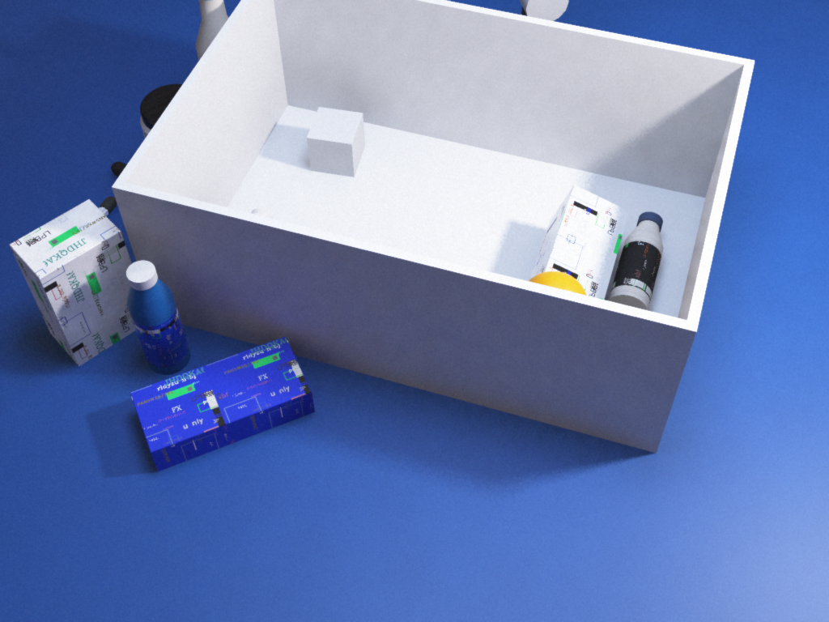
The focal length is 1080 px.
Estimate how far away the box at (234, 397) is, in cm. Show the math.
Real size: about 17.8 cm
Edges: (143, 432), (302, 372)
Apparent size = sqrt((302 - 143)^2 + (432 - 372)^2) = 170 px
Depth = focal length * real size / apparent size = 1080 * 17.8 / 170 = 113.1 cm
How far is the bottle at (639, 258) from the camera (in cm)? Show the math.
Real size: about 4.5 cm
Edges: (621, 254), (659, 263)
Apparent size = sqrt((659 - 621)^2 + (263 - 254)^2) = 39 px
Depth = focal length * real size / apparent size = 1080 * 4.5 / 39 = 124.6 cm
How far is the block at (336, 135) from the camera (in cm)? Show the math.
Real size: about 8.3 cm
Edges: (331, 174), (340, 110)
Apparent size = sqrt((340 - 331)^2 + (174 - 110)^2) = 65 px
Depth = focal length * real size / apparent size = 1080 * 8.3 / 65 = 137.9 cm
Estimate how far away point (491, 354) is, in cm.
111.9
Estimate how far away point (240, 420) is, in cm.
114.8
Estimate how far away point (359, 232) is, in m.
1.357
